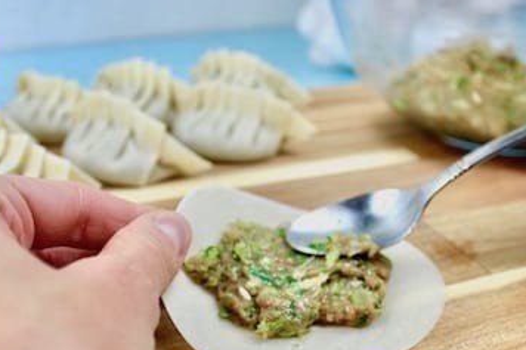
### Give me the depth of the pleated dumpling located at (126, 143). I need it in centimeters.
45.1 cm

